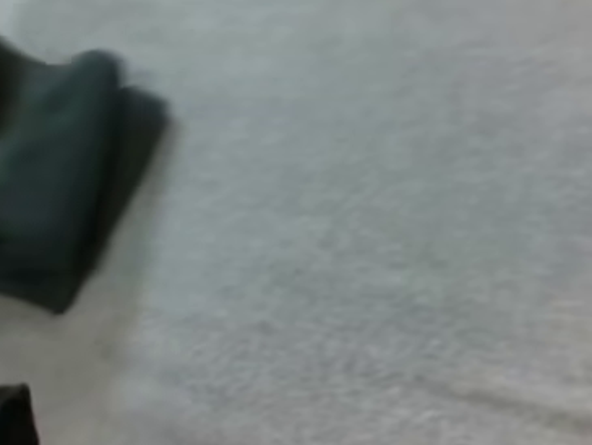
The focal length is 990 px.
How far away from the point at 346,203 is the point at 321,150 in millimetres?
44

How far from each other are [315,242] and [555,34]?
6.58 inches

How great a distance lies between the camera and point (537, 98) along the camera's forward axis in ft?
1.670

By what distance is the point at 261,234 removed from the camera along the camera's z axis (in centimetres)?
56.2

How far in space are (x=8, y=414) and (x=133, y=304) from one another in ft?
1.611

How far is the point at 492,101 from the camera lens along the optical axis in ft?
1.715

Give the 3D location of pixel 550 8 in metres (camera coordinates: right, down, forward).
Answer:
(0.136, -0.114, 0.532)

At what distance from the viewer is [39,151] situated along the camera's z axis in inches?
25.93

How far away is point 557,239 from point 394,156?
10.9cm

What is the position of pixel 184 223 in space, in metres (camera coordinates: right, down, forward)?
(-0.068, 0.000, 0.598)

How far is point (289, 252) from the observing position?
54.5 cm

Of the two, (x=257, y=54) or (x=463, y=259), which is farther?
(x=257, y=54)

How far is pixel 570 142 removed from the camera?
487 millimetres

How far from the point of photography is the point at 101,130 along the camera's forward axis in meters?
0.641

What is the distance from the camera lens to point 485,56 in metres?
0.540

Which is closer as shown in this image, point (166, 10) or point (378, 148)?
point (378, 148)

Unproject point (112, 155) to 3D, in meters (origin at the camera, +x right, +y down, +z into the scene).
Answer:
(-0.121, -0.045, 0.654)

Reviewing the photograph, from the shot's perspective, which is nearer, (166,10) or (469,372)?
(469,372)

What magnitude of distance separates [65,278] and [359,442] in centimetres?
23.8

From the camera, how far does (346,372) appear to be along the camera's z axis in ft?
1.604

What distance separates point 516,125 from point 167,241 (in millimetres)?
220
